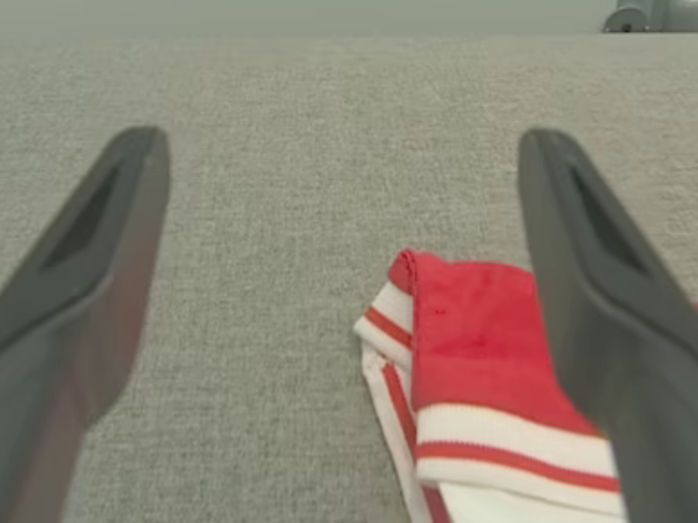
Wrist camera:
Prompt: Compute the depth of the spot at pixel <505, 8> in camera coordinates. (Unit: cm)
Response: 69.9

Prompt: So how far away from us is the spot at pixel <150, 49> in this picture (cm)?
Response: 38.4

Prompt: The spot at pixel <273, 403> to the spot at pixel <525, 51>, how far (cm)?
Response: 22.2

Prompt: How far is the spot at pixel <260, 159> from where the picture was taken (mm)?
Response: 308

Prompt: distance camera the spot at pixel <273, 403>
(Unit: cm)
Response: 23.0

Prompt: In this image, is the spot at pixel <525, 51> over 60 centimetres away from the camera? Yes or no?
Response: No.

